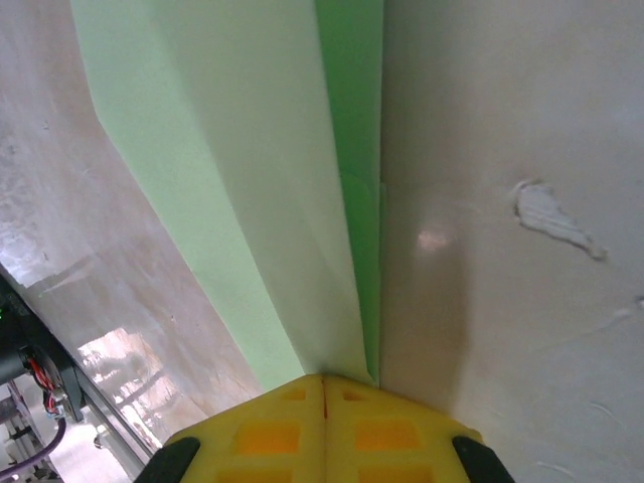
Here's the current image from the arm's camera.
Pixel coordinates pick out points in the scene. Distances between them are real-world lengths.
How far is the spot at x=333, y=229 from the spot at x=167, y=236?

6.9 cm.

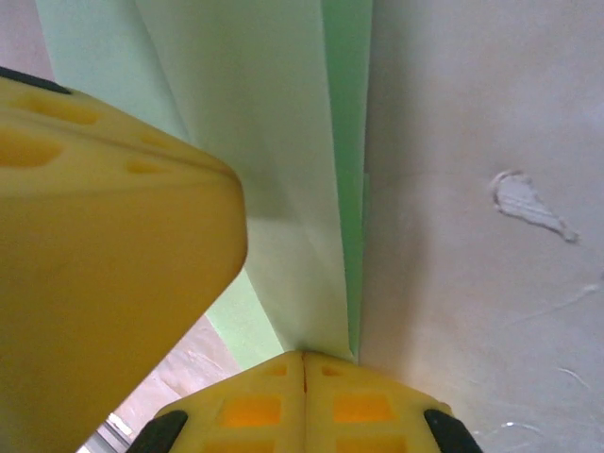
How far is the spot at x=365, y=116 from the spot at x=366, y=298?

3.5 cm.

